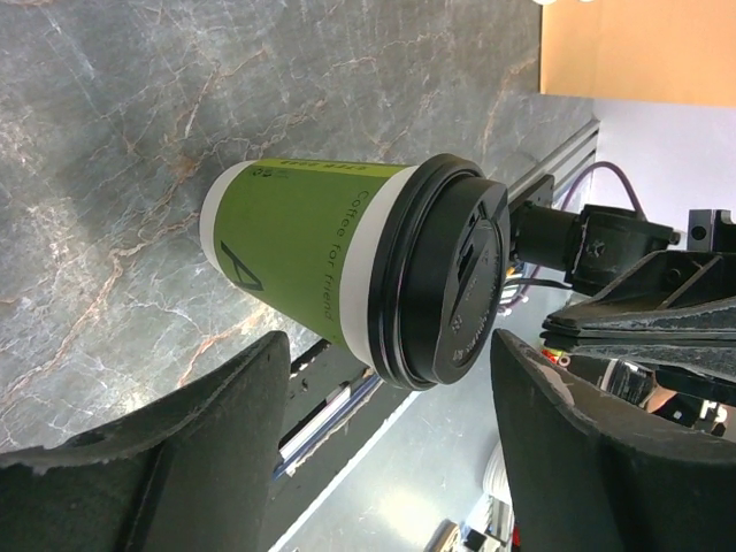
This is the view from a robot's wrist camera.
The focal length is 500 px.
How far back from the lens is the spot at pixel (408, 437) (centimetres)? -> Roughly 47.1 cm.
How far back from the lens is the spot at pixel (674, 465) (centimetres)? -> Roughly 5.0 cm.
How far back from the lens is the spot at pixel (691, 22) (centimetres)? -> Roughly 39.3 cm.
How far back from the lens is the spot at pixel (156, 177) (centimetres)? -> Roughly 20.8 cm.
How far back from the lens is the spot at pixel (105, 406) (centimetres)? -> Roughly 21.7 cm.
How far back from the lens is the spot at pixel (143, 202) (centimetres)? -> Roughly 20.7 cm.
